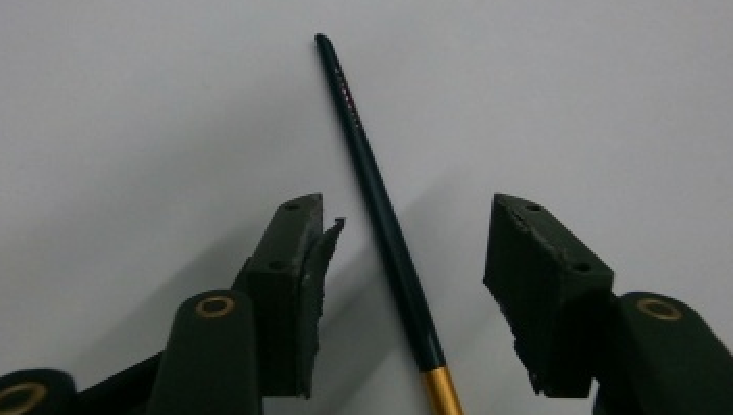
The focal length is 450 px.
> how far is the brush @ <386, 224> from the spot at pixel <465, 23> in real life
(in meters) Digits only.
0.085
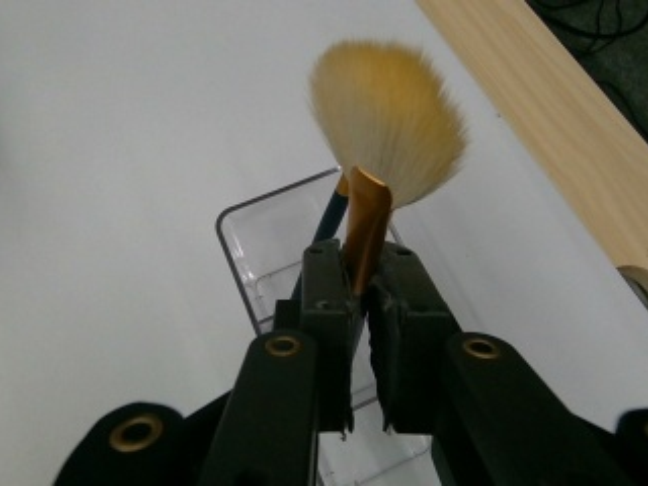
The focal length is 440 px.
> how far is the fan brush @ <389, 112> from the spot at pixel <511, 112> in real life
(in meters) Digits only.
0.299
